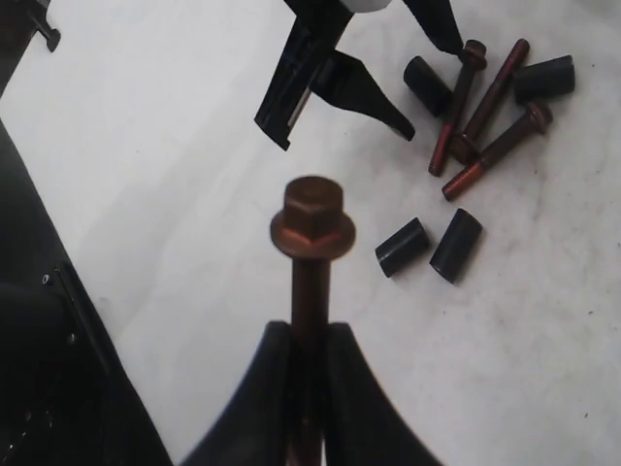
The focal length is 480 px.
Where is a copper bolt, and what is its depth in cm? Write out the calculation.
Pixel: (462, 149)
Edges: (458, 160), (517, 41)
Apparent size = sqrt((517 - 458)**2 + (160 - 41)**2) = 133 px
True size ~ 8.0 cm
Distance = focal length * true size / apparent size = 480 * 8.0 / 133 = 28.9 cm
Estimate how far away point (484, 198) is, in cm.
29.3
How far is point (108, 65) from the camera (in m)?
0.50
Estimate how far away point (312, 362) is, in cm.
10.6
